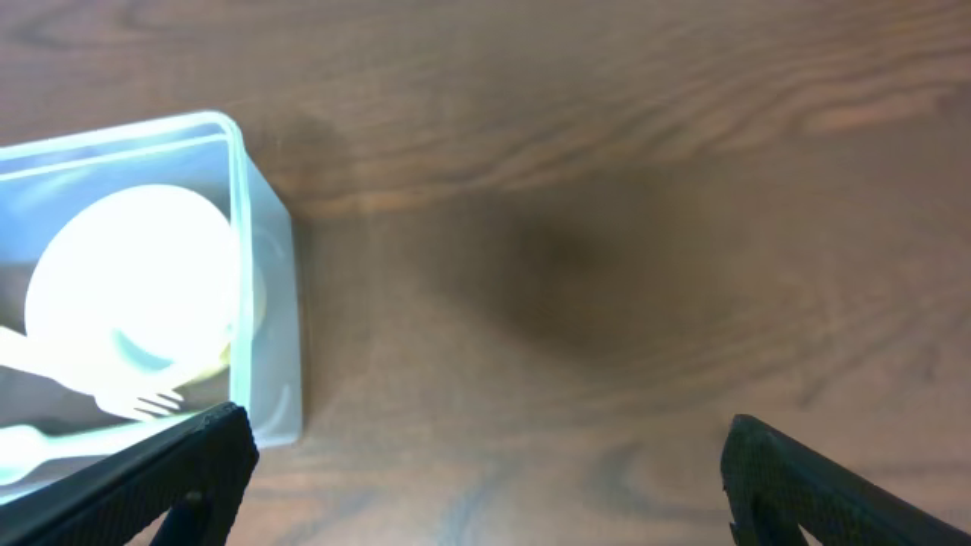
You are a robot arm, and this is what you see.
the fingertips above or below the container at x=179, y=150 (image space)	Below.
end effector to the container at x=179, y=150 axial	205 millimeters.
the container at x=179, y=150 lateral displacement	Left: 171 millimeters.
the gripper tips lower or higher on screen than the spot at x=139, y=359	Lower.
